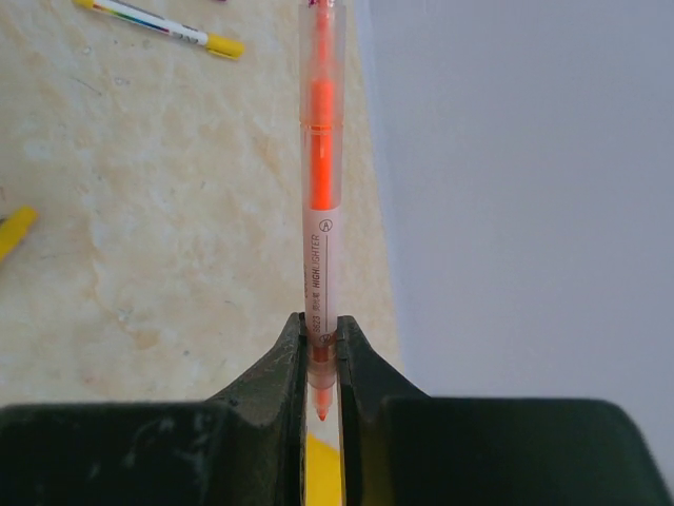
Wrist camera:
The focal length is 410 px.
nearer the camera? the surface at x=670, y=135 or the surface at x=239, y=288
the surface at x=239, y=288
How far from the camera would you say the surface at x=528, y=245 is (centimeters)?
about 59.4cm
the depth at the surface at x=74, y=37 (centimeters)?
about 24.4cm
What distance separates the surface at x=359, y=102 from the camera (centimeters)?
about 57.8cm
